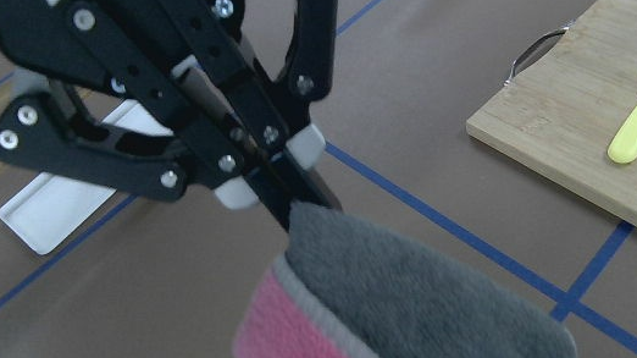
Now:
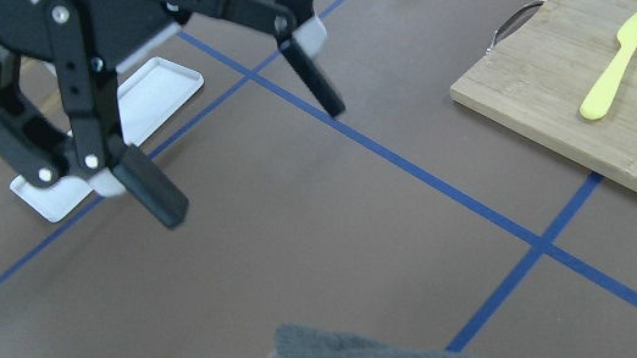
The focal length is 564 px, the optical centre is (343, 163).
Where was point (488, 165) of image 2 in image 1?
[508, 209]
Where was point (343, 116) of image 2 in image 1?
[351, 148]
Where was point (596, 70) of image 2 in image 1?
[624, 108]
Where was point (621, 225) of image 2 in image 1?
out of view
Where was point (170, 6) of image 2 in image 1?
moved
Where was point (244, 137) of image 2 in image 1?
hidden
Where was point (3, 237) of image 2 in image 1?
out of view
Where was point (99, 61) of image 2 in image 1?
moved
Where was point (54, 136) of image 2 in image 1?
moved
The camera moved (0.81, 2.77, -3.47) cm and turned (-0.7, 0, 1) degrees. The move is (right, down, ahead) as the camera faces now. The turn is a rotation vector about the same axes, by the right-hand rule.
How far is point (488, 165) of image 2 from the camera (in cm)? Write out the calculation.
Same point in image 1: (508, 209)
Lens distortion: small
Corrected for the turn = (508, 209) rotated by (0.7, 0, -1) degrees = (509, 199)
Parallax in y = 199 - 165 = 34 px
Pixels from centre = 199 - 163 = 36 px
Depth = (focal length × move down - pixels from centre × move ahead) / parallax = (564 × 2.77 - 36 × (-3.47)) / 34 = (1562.28 - (-124.92)) / 34 = 1687.2 / 34 = 49.6 cm
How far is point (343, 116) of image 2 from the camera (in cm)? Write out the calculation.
Same point in image 1: (351, 148)
Lens distortion: small
Corrected for the turn = (351, 148) rotated by (0.7, 0, -1) degrees = (351, 141)
Parallax in y = 141 - 116 = 25 px
Pixels from centre = 141 - 163 = -22 px
Depth = (focal length × move down - pixels from centre × move ahead) / parallax = (564 × 2.77 - (-22) × (-3.47)) / 25 = (1562.28 - 76.34) / 25 = 1485.94 / 25 = 59.4 cm
